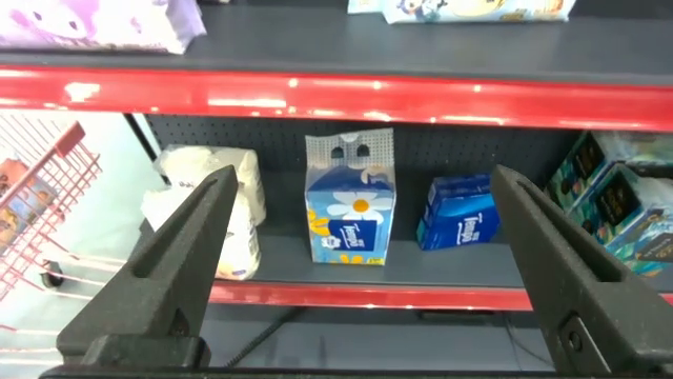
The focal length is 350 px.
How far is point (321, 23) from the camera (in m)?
0.381
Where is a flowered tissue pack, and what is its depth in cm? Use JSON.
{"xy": [155, 25], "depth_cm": 30.7}
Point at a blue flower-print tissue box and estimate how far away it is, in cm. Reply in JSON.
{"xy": [351, 157], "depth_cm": 51.8}
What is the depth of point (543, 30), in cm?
37.6
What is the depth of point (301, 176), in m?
0.796
